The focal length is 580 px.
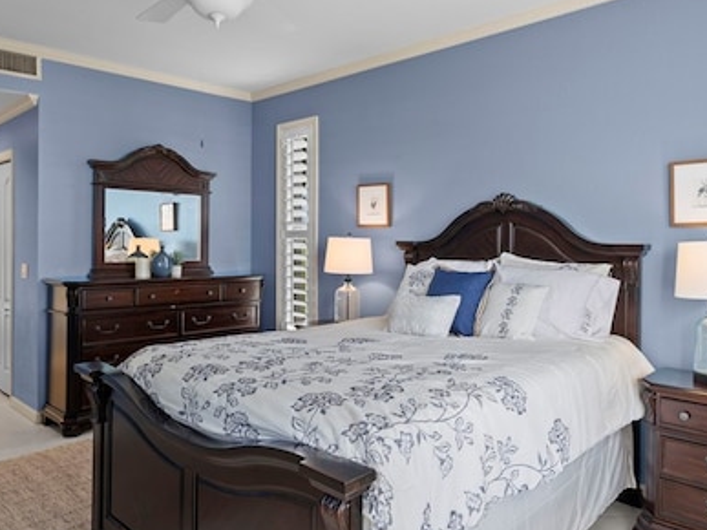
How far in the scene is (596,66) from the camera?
329cm

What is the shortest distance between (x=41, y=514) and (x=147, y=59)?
11.0ft

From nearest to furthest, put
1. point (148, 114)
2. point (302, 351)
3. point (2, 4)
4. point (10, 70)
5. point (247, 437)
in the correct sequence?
point (247, 437) < point (302, 351) < point (2, 4) < point (10, 70) < point (148, 114)

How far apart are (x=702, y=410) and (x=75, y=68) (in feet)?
16.2

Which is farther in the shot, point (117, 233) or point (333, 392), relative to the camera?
point (117, 233)

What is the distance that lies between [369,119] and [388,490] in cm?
362

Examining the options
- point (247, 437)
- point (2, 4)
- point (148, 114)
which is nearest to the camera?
point (247, 437)

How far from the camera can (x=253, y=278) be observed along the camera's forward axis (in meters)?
5.54

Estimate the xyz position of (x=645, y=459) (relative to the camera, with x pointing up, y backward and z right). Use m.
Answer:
(-1.06, -3.10, 1.60)

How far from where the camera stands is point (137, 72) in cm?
510

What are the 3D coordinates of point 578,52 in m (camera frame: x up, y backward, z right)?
(1.29, -3.37, 1.36)

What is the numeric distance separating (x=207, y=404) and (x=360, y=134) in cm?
312

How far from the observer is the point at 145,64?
4949mm

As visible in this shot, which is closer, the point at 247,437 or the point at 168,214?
the point at 247,437

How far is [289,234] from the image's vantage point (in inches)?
219

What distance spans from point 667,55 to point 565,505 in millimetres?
2371

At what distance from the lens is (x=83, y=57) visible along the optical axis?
15.6ft

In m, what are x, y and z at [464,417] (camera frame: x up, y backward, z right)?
(-0.49, -1.88, 0.36)

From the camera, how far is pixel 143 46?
14.6 feet

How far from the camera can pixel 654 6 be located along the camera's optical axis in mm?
3035

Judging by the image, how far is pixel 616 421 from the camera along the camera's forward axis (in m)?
2.63

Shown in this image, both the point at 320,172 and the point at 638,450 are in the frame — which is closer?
the point at 638,450

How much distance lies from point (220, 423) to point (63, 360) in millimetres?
2986
